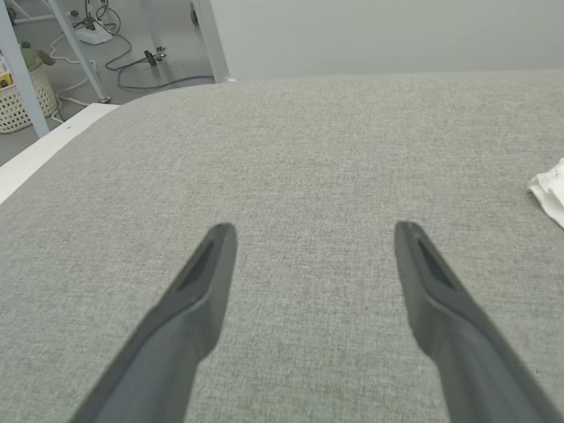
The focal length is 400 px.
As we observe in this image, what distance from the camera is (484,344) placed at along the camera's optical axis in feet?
0.218

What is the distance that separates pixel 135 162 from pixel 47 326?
134 mm

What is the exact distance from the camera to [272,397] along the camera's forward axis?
0.150 m

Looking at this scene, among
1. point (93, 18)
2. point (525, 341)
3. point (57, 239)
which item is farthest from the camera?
point (93, 18)

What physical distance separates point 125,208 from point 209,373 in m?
0.133

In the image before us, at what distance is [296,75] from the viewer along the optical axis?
62.1 cm

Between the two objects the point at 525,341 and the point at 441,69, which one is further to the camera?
the point at 441,69

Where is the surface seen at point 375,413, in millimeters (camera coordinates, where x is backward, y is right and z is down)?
(-139, 33, 71)

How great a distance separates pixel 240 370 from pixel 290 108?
0.211 meters

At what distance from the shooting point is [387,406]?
0.457ft

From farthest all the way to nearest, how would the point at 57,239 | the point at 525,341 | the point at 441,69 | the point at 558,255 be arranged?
the point at 441,69 > the point at 57,239 > the point at 558,255 > the point at 525,341

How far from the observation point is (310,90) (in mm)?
336

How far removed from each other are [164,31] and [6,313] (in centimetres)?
175.7

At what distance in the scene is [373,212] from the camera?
207 mm

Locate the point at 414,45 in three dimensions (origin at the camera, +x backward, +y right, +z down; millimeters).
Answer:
(-538, 183, -228)

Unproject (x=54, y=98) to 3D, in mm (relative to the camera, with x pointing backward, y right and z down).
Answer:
(-1271, -714, -355)

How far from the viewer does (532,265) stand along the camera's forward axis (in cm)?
16.7

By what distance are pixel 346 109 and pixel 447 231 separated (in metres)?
0.139

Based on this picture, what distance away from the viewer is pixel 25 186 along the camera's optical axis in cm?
32.3

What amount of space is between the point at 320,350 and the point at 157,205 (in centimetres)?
14.1

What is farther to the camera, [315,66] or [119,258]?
[315,66]

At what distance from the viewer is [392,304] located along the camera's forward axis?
6.57 inches

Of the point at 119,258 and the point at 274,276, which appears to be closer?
the point at 274,276
